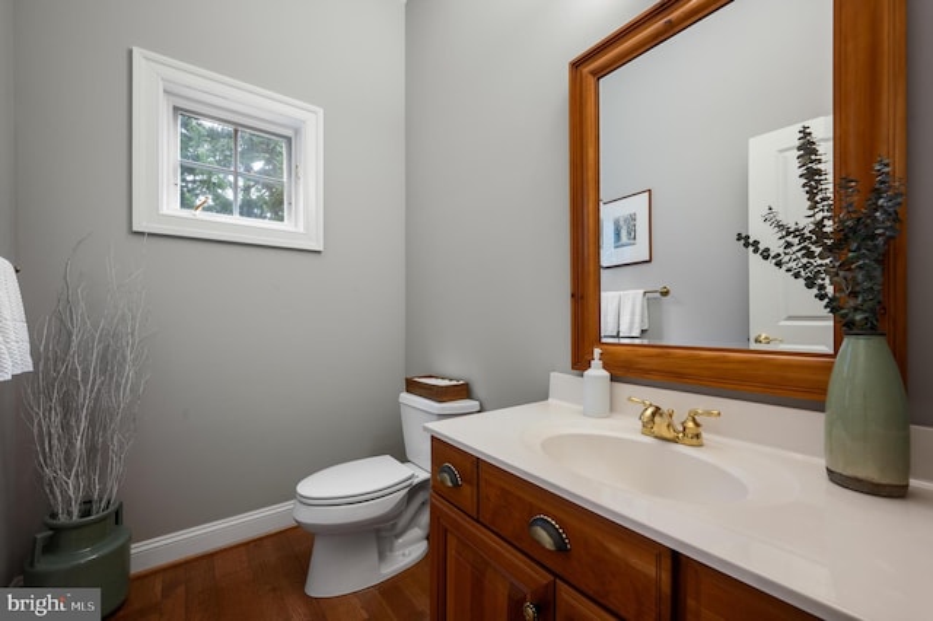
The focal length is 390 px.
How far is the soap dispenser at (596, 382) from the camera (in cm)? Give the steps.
Edges: (596, 347), (596, 417)
Actual span ≈ 20.4 cm
Span in pixels = 417 - 347 = 70 px
Distance = focal length × actual span / span in pixels = 390 × 20.4 / 70 = 113.7 cm
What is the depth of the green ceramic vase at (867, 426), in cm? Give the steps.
Edges: (870, 334), (870, 494)
Actual span ≈ 26.2 cm
Span in pixels = 494 - 334 = 160 px
Distance = focal length × actual span / span in pixels = 390 × 26.2 / 160 = 63.9 cm
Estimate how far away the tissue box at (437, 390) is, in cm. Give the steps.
Edges: (404, 384), (471, 393)
Actual span ≈ 29.6 cm
Span in pixels = √((471 - 404)² + (393 - 384)²) = 68 px
Distance = focal length × actual span / span in pixels = 390 × 29.6 / 68 = 169.8 cm
